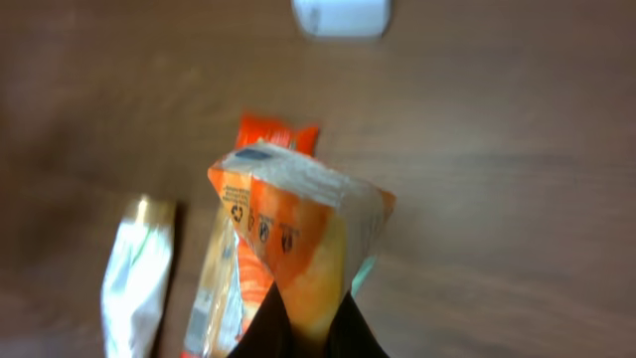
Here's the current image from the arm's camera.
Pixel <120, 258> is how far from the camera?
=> Roughly 316 millimetres from the viewpoint.
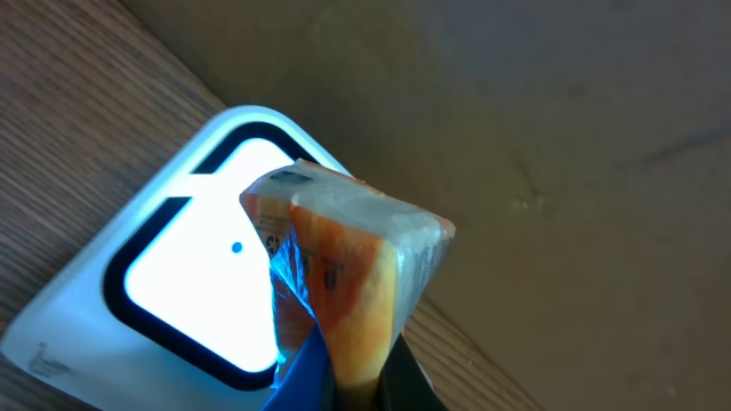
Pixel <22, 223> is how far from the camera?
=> Roughly 158 millimetres from the viewpoint.
